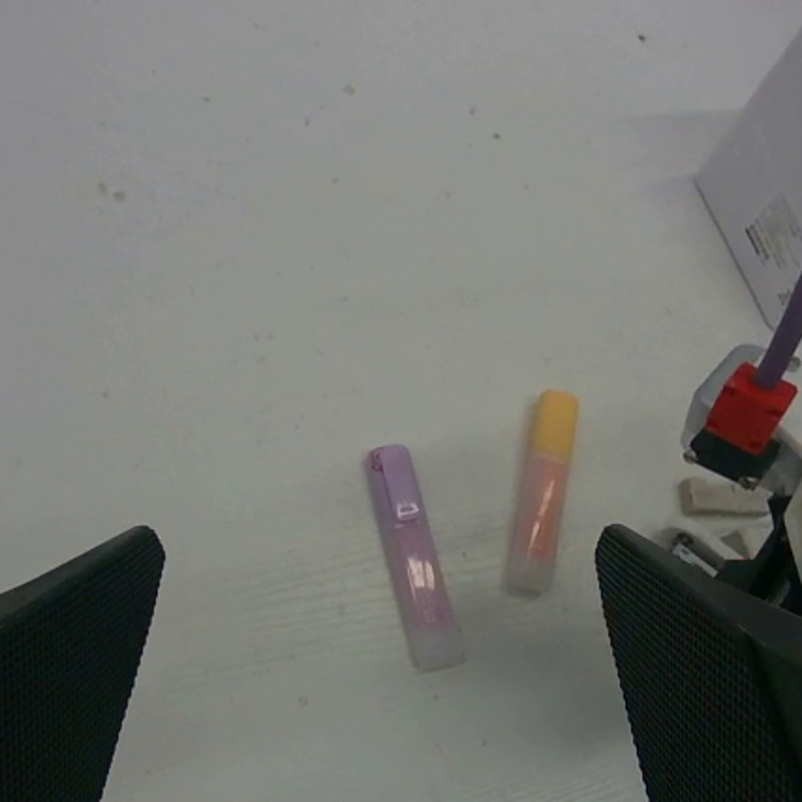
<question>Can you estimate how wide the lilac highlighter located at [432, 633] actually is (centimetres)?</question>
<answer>Roughly 2.4 cm.</answer>
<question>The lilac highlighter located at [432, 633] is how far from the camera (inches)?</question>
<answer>Roughly 14.4 in.</answer>
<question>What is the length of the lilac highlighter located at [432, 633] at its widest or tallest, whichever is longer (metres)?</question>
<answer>Roughly 0.118 m.</answer>
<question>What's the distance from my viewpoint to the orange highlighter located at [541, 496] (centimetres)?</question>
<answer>Roughly 39.9 cm.</answer>
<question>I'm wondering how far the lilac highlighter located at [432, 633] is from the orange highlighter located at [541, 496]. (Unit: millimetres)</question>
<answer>Roughly 96 mm.</answer>
